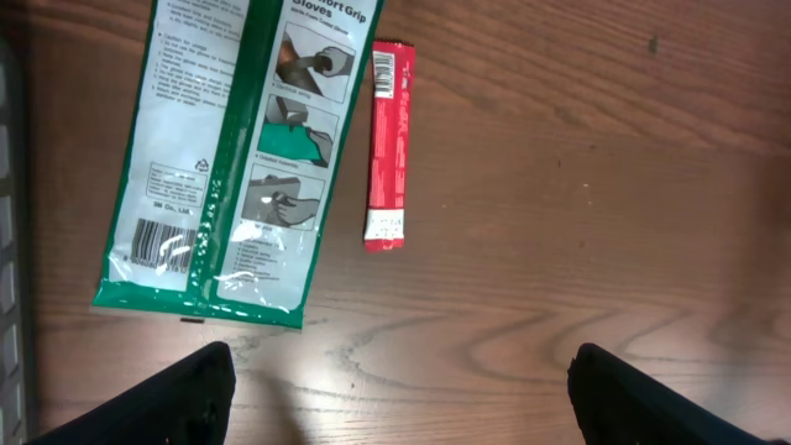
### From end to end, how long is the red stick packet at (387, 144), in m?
0.158 metres

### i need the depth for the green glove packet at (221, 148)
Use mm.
263 millimetres

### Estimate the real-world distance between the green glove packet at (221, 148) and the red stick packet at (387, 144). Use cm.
11.5 centimetres

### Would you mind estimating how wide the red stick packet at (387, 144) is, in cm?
3.0 centimetres

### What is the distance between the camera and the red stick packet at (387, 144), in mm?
302 millimetres

